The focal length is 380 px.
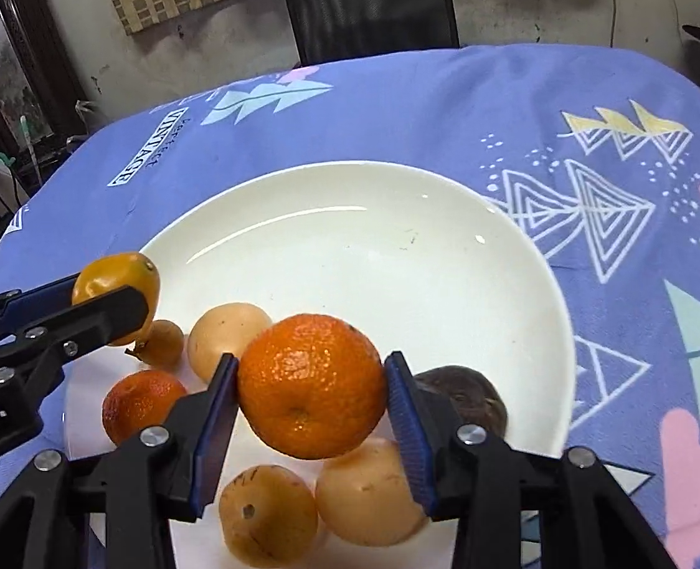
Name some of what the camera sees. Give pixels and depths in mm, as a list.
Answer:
- plate (382,232): 226 mm
- tiny brownish fruit (162,341): 183 mm
- dark fruit (463,394): 131 mm
- small mandarin (142,407): 144 mm
- yellow-orange fruit (113,286): 129 mm

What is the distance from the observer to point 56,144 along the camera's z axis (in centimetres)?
114.5

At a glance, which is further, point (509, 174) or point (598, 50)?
point (598, 50)

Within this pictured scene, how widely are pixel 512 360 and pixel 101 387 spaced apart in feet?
0.70

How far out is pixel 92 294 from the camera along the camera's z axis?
12.6cm

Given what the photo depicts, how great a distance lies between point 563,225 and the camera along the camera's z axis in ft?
0.69

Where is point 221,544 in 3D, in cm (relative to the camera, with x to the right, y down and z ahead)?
(-5.2, 11.4, 13.2)

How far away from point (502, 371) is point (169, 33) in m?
1.44

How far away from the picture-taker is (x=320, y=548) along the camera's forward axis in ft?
0.41

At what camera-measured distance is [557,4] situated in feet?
2.72

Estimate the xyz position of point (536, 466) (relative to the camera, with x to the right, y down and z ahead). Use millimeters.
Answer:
(43, 42, 73)

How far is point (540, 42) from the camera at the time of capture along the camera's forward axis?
947mm

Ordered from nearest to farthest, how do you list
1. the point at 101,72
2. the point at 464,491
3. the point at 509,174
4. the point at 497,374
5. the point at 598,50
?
the point at 464,491
the point at 497,374
the point at 509,174
the point at 598,50
the point at 101,72

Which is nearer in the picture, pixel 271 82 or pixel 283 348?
pixel 283 348

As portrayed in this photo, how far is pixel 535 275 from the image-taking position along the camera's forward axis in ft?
0.53

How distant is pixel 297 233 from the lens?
240mm

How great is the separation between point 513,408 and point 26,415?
168 millimetres

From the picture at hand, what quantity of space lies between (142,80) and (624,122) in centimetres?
152.6
